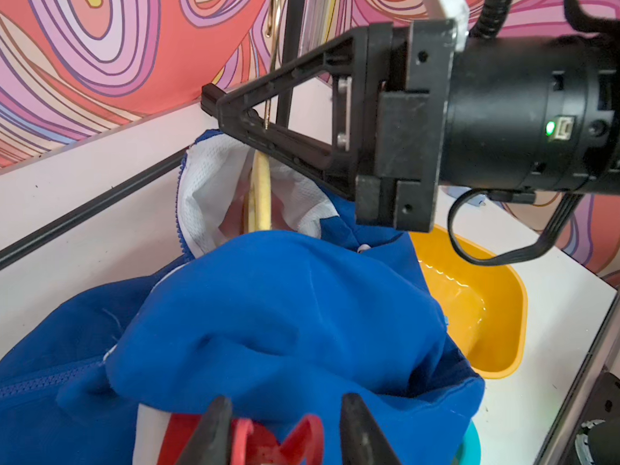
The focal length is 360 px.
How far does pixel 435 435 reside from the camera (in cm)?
18.2

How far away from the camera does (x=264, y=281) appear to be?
145 mm

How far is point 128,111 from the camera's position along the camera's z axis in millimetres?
630

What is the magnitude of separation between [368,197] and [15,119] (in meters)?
0.621

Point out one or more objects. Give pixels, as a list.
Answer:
- red plastic clothespin (272,455)

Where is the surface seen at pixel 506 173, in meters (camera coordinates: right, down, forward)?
(0.073, -0.021, 0.140)

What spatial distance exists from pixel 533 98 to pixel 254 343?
0.132 meters

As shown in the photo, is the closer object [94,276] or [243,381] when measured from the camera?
[243,381]

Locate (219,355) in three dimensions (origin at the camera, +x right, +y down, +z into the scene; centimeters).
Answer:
(-3.5, 4.4, 13.9)

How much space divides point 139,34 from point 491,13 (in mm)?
602

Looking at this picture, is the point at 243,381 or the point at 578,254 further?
the point at 578,254

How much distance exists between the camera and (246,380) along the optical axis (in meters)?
0.139

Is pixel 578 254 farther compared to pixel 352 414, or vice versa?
pixel 578 254

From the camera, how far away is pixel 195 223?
22.2cm

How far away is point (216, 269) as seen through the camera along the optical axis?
0.138m

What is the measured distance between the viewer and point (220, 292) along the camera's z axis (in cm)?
13.8

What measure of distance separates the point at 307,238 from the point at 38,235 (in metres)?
0.428

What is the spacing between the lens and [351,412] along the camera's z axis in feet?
0.288
